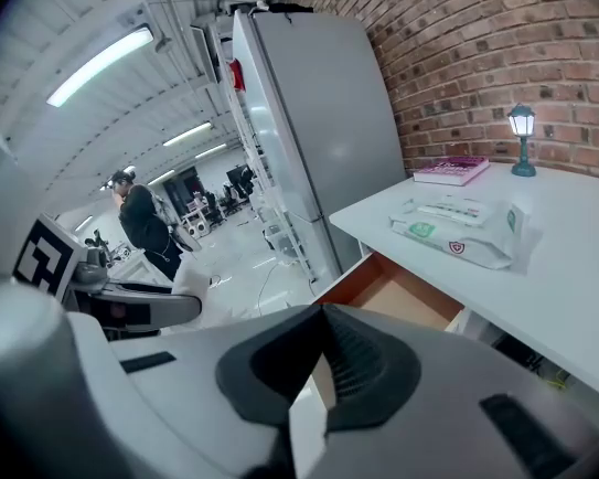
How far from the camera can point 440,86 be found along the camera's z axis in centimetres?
33.5

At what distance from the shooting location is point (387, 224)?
0.285m

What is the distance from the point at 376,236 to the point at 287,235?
3.312ft

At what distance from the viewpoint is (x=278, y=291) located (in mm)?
1434

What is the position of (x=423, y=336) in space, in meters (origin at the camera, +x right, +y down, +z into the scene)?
(0.054, 0.045, 0.059)

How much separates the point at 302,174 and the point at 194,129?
13.141ft

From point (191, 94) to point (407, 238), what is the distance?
12.752 feet

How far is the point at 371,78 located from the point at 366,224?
672 mm

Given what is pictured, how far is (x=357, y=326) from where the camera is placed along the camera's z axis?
78 mm

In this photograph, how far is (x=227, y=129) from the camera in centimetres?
318.7

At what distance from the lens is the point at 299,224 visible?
0.812m

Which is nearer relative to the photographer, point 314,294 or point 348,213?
point 348,213

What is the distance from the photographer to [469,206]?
0.158 metres

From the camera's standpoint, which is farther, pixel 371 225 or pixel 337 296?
pixel 337 296

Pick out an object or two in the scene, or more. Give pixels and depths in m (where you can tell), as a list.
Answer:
- drawer (400, 295): 0.404 m
- person (142, 231)

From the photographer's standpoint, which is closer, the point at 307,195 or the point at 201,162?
the point at 307,195

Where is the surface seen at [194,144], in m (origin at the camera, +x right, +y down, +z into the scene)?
(-2.384, -2.036, 3.104)

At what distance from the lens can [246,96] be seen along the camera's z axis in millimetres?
615
